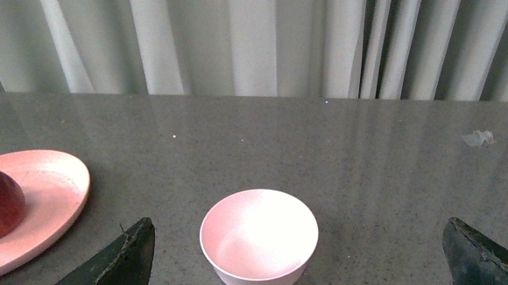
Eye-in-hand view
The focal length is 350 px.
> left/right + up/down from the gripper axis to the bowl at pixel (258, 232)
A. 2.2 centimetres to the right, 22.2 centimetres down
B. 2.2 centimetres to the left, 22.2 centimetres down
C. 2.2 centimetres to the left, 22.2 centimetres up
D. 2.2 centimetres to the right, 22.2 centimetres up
B
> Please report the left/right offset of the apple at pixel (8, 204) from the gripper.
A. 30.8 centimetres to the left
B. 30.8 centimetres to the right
A
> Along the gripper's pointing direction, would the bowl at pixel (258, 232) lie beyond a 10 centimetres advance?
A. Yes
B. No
A
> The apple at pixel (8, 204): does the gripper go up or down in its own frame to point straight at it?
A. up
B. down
B
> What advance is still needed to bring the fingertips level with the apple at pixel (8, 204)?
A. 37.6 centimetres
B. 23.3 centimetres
B
